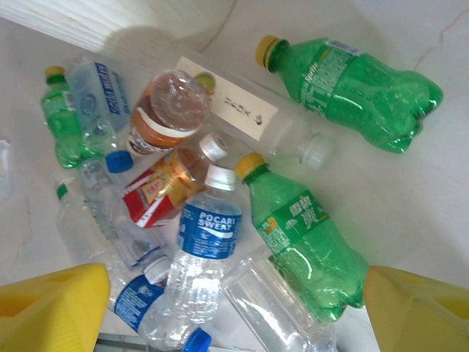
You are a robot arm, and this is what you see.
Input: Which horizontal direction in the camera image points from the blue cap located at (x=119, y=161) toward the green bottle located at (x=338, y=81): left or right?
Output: Right
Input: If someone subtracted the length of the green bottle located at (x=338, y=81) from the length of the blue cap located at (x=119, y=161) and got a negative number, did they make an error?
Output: No
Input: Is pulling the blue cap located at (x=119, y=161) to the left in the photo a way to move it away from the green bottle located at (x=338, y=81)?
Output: Yes
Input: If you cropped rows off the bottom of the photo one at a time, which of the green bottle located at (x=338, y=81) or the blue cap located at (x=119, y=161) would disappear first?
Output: The blue cap
